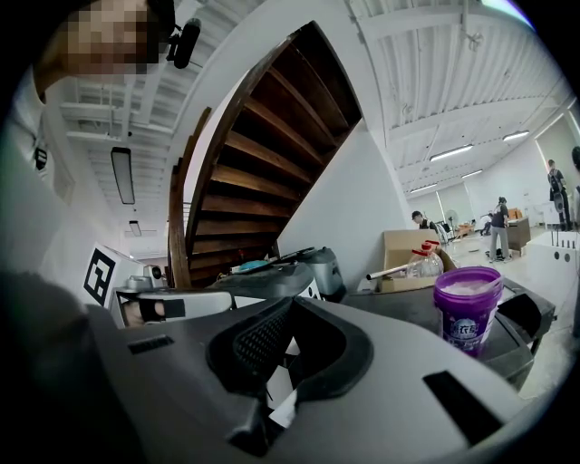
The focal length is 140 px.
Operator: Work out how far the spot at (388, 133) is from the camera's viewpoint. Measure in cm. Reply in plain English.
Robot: Around 144.4 cm.
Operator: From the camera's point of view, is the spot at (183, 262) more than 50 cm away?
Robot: Yes.
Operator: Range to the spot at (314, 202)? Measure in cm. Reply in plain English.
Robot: Roughly 174.8 cm from the viewpoint.
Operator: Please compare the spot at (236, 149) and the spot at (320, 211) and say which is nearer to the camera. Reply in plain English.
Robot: The spot at (236, 149) is closer.
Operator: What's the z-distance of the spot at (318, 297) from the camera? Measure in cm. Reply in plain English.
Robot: Somewhere near 79.7 cm.
